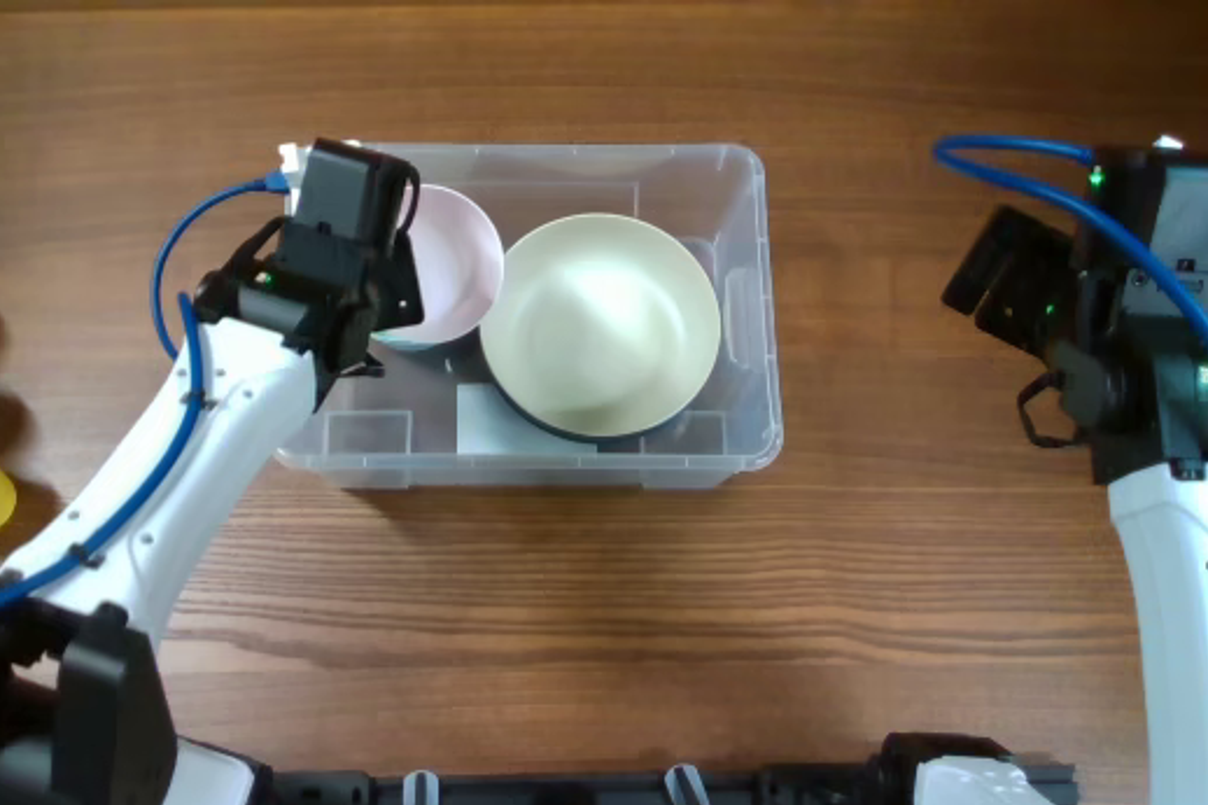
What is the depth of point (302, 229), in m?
0.607
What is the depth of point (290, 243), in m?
0.610
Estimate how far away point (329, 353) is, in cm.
56.9
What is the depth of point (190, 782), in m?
0.592
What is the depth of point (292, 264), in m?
0.612
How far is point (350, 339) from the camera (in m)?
0.583
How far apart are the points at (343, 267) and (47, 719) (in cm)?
28.2
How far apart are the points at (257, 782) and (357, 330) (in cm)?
31.5
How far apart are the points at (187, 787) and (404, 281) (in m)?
0.349
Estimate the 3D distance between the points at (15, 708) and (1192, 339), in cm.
52.5
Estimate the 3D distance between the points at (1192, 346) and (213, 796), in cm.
56.6
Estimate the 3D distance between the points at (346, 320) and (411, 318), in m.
0.177
